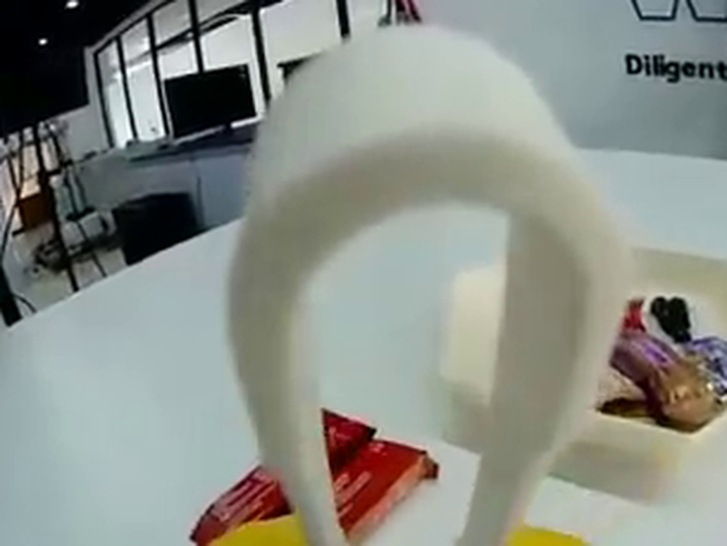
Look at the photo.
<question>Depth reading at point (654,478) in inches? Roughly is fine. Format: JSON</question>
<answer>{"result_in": 7}</answer>
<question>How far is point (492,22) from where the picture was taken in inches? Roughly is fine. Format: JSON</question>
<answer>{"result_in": 89}</answer>
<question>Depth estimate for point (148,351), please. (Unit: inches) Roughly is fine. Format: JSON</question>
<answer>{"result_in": 14}</answer>
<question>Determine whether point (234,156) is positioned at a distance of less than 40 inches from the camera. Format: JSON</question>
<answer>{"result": false}</answer>
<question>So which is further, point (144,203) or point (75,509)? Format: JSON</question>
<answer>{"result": "point (144,203)"}</answer>
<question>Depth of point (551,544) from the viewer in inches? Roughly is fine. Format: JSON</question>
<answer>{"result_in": 3}</answer>
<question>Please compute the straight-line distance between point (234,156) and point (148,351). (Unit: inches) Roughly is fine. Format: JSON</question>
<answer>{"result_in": 73}</answer>
